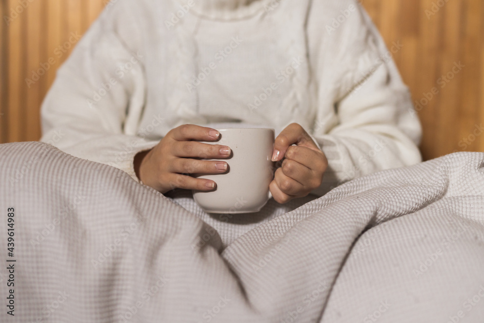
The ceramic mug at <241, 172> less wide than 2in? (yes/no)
No.
